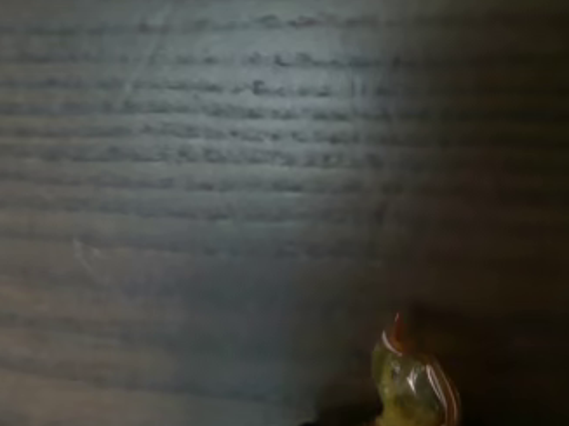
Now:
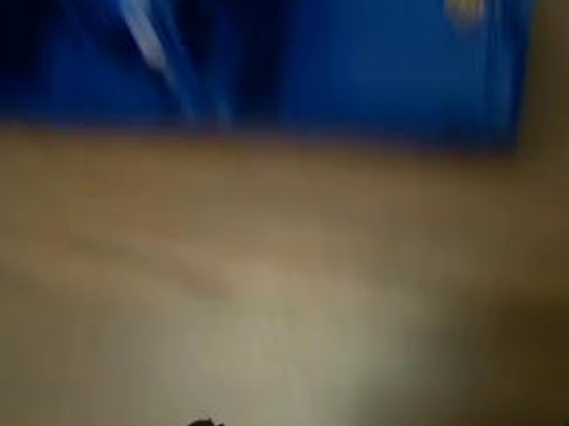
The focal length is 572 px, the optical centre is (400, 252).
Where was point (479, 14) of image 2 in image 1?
out of view
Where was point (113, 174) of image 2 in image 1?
out of view
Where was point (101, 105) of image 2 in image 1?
out of view
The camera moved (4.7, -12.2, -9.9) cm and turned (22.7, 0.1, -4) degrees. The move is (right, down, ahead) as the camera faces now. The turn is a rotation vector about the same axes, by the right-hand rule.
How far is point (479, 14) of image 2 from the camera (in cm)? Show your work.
Same point in image 1: out of view, so can't triangulate
Depth ~ 21.5 cm
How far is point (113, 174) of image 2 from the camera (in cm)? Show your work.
Same point in image 1: out of view, so can't triangulate
Depth ~ 22.0 cm
